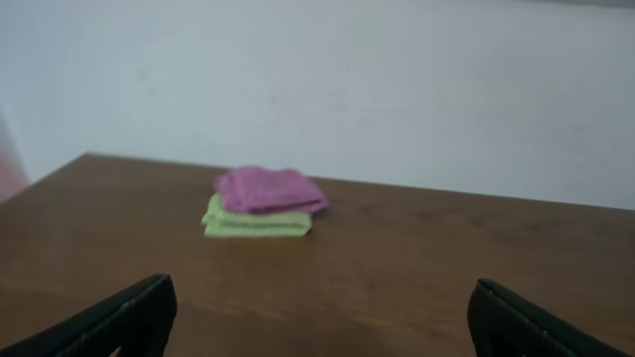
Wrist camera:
Operator: What's the 3D distance the spot at (586, 153) to the spot at (203, 140), in m?
Robot: Around 0.812 m.
Operator: Straight-line distance, the spot at (44, 258) to the spot at (560, 127), in m?
Robot: Around 0.909 m.
Operator: Depth reading at the spot at (203, 140), in m?
Robot: Around 0.720 m.
Operator: Is the gap between the camera and the spot at (606, 59) smaller than 1 m?
Robot: Yes.
Operator: camera to the spot at (598, 116) distance pls
Give it in m.
Robot: Around 0.623 m.
Operator: The spot at (44, 258) or the spot at (603, 46): which one is nearer the camera?
Robot: The spot at (44, 258).
Operator: Give me the depth of the spot at (586, 153). Give it in m.
Robot: Around 0.656 m.
